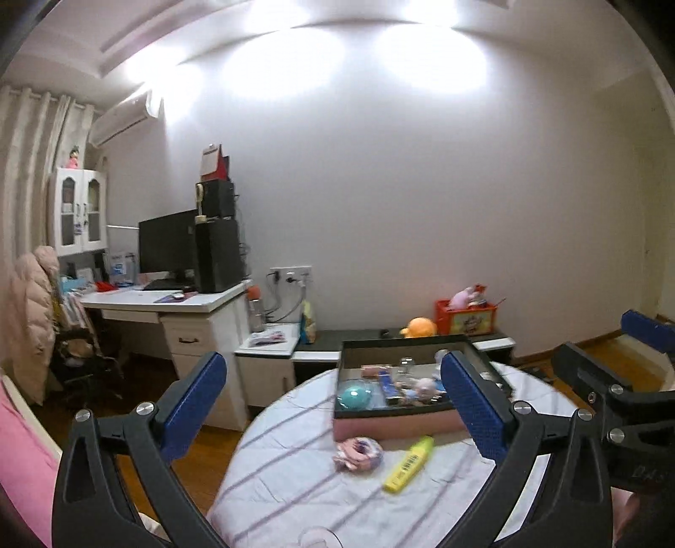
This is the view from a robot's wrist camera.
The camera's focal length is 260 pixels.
> I need the depth offset of the spot at pixel <438, 185> relative to the spot at pixel <432, 403>, please.
0.98 meters
> Give me the depth of the spot at pixel <533, 326>.
1.43 meters
> checking depth order, the spot at pixel <313, 471> or the spot at pixel <304, 233> nearer the camera?
the spot at pixel <313, 471>
> The spot at pixel <164, 169> is less than 0.66 meters from camera, true? Reply YES or NO.
NO
> camera to the spot at pixel <200, 85> distance pls
1.32 meters
